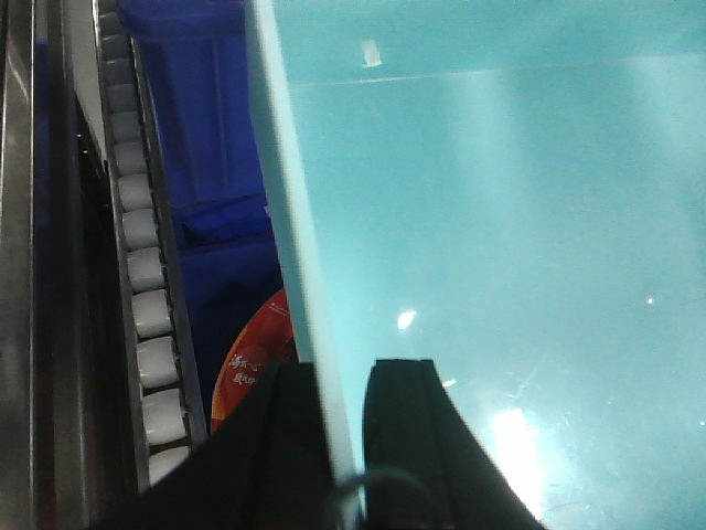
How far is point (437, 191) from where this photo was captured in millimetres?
225

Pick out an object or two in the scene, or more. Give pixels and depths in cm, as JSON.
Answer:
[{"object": "tub", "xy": [496, 243], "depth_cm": 22.3}]

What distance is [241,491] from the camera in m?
0.069

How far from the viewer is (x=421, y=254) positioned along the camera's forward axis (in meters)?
0.217

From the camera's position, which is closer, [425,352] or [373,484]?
[373,484]

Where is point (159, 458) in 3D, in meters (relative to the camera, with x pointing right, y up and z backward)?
(-0.112, -0.135, -0.340)

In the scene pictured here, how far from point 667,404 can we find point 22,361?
33.2 centimetres

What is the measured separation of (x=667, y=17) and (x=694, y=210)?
85mm

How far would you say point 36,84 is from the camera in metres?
0.423

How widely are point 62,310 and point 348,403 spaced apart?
0.243 metres

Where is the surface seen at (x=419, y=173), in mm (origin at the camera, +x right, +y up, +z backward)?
(33, 28, -226)

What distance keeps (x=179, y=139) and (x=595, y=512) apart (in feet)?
1.119

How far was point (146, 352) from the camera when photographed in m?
0.366

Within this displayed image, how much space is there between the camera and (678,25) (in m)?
0.240

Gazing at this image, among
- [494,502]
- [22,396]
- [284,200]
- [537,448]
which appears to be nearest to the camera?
[494,502]

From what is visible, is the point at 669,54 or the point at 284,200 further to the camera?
the point at 669,54

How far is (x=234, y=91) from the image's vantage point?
366 mm

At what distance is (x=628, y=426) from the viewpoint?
214 millimetres
